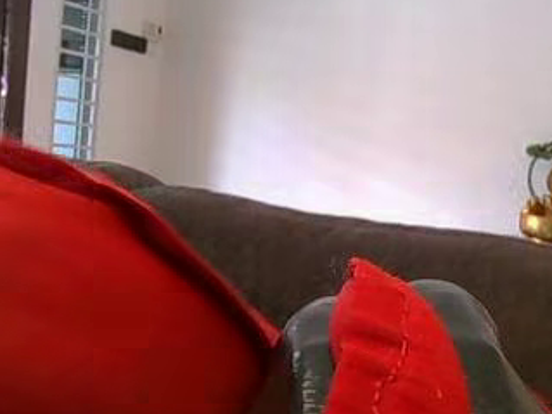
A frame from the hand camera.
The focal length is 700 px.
farthest of pixel (495, 373) and pixel (156, 342) - Pixel (156, 342).
camera depth of pixel (483, 331) - 70 millimetres.
true distance pixel (137, 383) to pixel (49, 253) - 23 millimetres.
